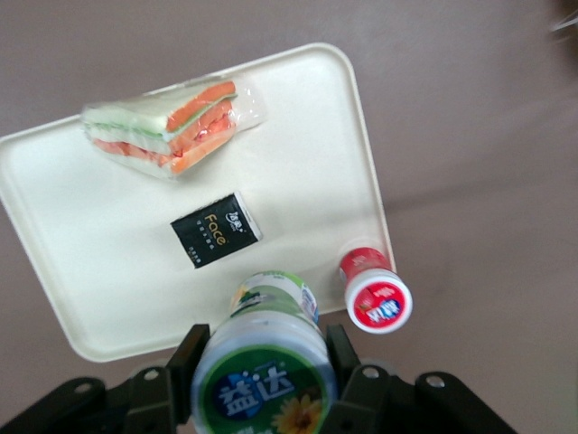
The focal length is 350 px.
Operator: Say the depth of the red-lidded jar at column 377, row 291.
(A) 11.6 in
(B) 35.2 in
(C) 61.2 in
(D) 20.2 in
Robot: (A)
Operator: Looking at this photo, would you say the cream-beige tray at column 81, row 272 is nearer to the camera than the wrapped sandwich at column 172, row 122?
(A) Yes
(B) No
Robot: (B)
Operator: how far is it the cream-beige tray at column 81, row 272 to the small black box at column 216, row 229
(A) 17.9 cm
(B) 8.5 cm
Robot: (A)
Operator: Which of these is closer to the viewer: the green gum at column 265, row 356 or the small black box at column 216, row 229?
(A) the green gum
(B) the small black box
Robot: (A)
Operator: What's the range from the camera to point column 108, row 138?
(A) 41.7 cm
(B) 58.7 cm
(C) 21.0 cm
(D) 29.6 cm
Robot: (D)
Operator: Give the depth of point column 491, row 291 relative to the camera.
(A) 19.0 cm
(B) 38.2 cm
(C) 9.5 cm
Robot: (B)
